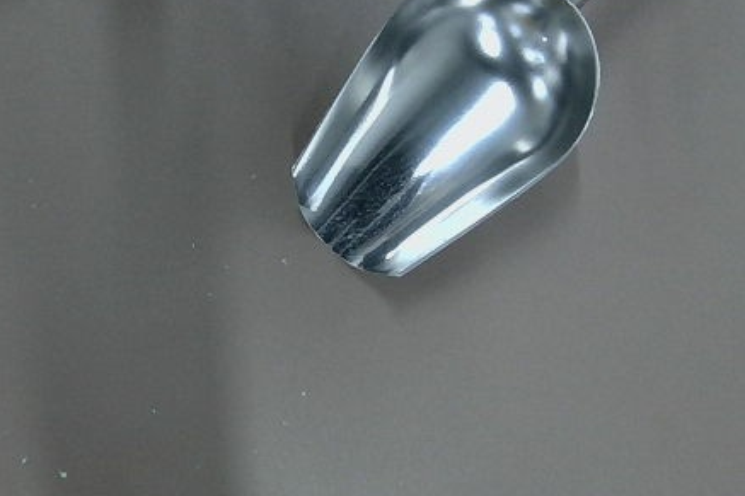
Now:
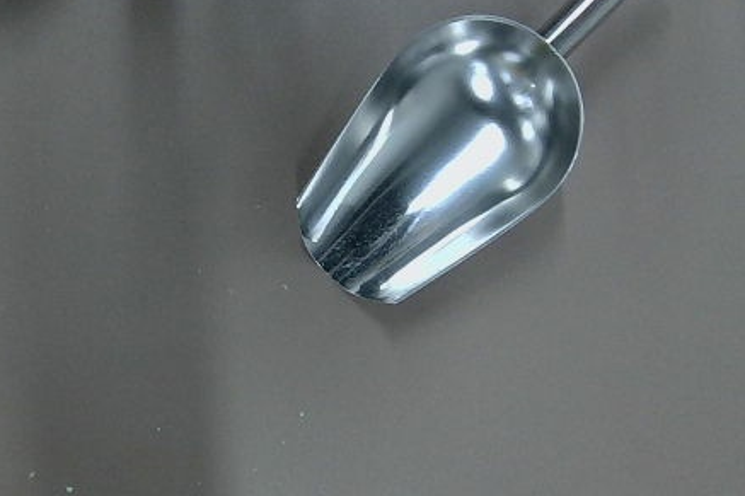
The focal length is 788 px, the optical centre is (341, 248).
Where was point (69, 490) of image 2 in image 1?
[63, 475]
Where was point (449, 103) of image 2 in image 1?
[454, 59]
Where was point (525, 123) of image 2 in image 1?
[537, 80]
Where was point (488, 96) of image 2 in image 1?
[496, 51]
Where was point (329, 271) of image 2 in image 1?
[330, 243]
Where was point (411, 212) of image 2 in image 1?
[416, 177]
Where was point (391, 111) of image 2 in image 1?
[392, 69]
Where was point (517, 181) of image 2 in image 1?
[529, 142]
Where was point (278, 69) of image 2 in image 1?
[271, 27]
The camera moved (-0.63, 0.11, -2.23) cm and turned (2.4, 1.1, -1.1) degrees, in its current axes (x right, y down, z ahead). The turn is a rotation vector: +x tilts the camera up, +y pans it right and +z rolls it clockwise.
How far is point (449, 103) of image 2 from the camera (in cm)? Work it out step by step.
In image 1: (454, 59)
Lens distortion: small
With the camera's turn undone = (454, 59) rotated by (-2.4, -1.1, 1.1) degrees = (441, 96)
Parallax in x = 441 - 449 = -8 px, too small to triangulate
Estimated depth ≈ 37.5 cm
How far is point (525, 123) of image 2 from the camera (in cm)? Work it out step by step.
In image 1: (537, 80)
Lens distortion: small
With the camera's turn undone = (537, 80) rotated by (-2.4, -1.1, 1.1) degrees = (522, 118)
Parallax in y = 118 - 123 = -5 px, too small to triangulate
Estimated depth ≈ 37.4 cm
